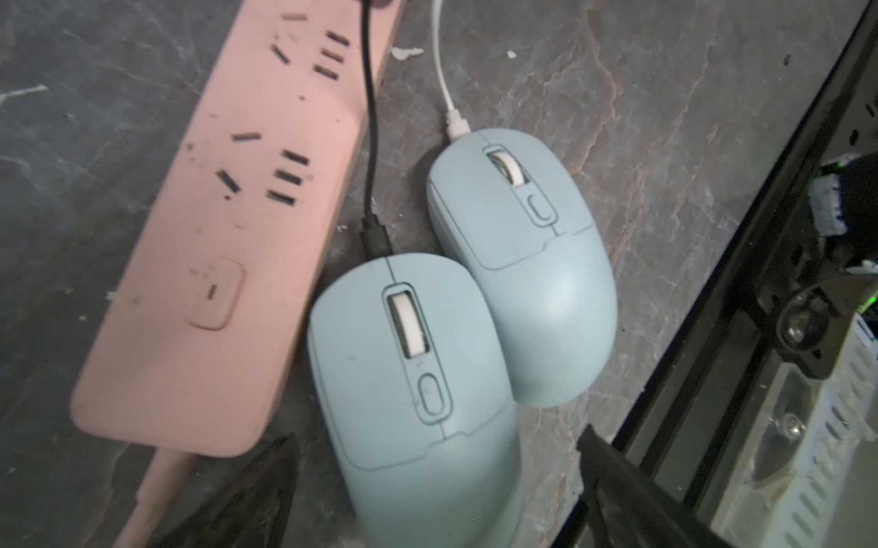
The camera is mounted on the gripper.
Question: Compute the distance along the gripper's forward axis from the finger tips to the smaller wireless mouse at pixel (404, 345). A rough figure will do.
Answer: It's 1 centimetre.

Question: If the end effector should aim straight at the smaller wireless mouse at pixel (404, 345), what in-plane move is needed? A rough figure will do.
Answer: Move the gripper 1 centimetre to the left and 3 centimetres up.

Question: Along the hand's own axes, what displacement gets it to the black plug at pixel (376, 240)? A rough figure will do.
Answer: In the gripper's own frame, the offset from the fingertips to the black plug at pixel (376, 240) is 2 centimetres to the left, 5 centimetres up and 4 centimetres forward.

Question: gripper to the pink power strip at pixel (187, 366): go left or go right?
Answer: Left, as far as I can tell.

